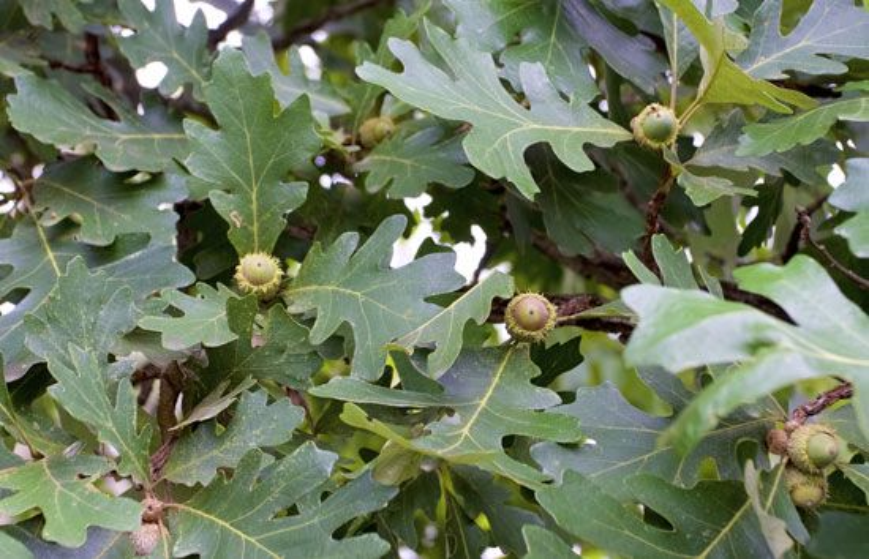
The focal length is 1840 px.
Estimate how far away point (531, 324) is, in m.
1.066
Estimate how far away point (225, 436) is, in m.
1.002
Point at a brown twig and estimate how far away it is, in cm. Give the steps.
Position in the image: (656, 215)
Edges: (645, 262), (667, 166)
Size in pixels = sqrt((667 - 645)^2 + (262 - 166)^2) = 98 px
Actual size: about 5.9 cm
Distance from the camera = focal length * actual size / size in pixels = 1840 * 5.9 / 98 = 110.8 cm
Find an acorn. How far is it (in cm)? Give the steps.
Position in the image: (530, 318)
Edges: (506, 321), (556, 311)
Size in pixels = sqrt((556 - 506)^2 + (321 - 311)^2) = 51 px
Actual size: about 3.0 cm
Distance from the camera = focal length * actual size / size in pixels = 1840 * 3.0 / 51 = 108.2 cm
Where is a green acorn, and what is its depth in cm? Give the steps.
Position in the image: (812, 447)
Edges: (789, 457), (836, 439)
Size in pixels = sqrt((836 - 789)^2 + (457 - 439)^2) = 50 px
Actual size: about 2.7 cm
Distance from the camera = focal length * actual size / size in pixels = 1840 * 2.7 / 50 = 99.4 cm
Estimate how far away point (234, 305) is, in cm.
101.2
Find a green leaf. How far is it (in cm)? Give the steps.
Position in the image: (493, 108)
Edges: (367, 63), (626, 139)
Size in pixels = sqrt((626 - 367)^2 + (139 - 63)^2) = 270 px
Actual size: about 15.8 cm
Distance from the camera = focal length * actual size / size in pixels = 1840 * 15.8 / 270 = 107.7 cm
